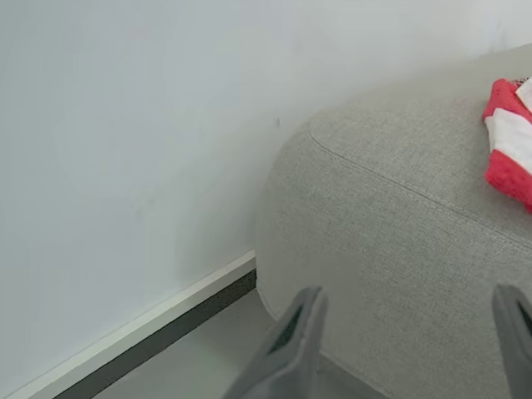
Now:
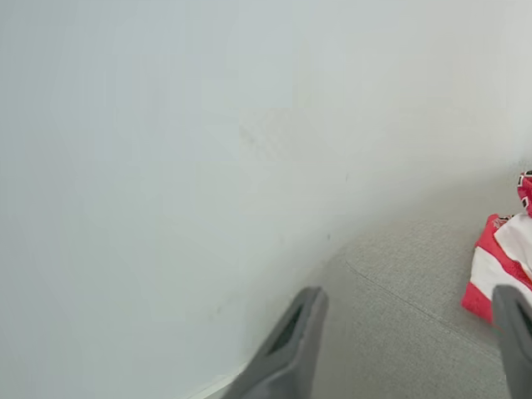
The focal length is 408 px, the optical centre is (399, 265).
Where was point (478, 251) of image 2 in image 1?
[497, 115]
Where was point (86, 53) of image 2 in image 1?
out of view
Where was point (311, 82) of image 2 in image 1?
out of view
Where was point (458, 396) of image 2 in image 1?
[479, 302]
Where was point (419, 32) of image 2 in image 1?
out of view
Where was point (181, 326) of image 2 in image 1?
[86, 237]
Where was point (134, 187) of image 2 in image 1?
out of view
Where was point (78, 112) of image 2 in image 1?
out of view
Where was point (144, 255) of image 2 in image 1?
[8, 124]
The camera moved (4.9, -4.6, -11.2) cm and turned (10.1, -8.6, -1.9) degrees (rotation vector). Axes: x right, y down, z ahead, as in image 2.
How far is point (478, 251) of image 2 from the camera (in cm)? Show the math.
Same point in image 1: (497, 115)
Lens distortion: small
Corrected for the turn = (497, 115) rotated by (-10.1, 8.6, 1.9) degrees = (562, 192)
Disparity in x = 562 - 478 = 84 px
Pixels from centre = 562 - 399 = 163 px
Depth = (focal length · move right - pixels from centre · move ahead) / disparity = (408 · 4.9 - 163 · (-11.2)) / 84 = (1999.2 - (-1825.6)) / 84 = 3824.8 / 84 = 45.5 cm
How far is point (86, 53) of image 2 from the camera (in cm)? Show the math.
Same point in image 1: out of view, so can't triangulate
Estimated depth ≈ 34.0 cm
